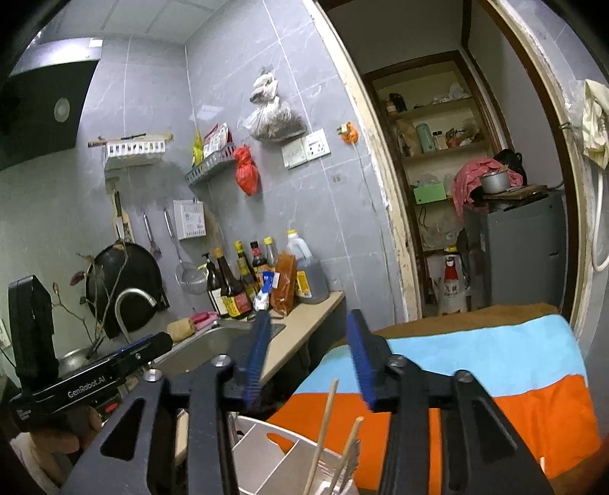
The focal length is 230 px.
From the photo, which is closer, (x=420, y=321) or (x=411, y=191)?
(x=420, y=321)

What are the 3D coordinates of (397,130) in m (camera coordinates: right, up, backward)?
(0.753, 1.038, -1.622)

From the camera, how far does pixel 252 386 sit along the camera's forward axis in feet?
0.245

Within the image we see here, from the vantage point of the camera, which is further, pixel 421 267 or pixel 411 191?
pixel 421 267

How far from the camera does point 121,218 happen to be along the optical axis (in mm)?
646

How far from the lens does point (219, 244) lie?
1.017 m

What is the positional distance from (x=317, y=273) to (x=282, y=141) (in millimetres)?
477

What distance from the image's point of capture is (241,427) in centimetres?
20.3

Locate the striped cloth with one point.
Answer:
[494, 365]

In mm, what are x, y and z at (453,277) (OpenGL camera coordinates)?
(1017, -139, -1389)

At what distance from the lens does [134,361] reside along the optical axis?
5.03 inches

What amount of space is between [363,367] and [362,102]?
749mm

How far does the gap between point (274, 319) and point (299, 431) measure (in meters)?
0.473

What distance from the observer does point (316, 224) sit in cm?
79.5

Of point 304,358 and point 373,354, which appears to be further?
point 304,358

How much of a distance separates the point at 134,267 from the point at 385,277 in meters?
0.839

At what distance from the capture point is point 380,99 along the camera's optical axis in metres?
1.619

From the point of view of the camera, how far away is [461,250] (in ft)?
4.591
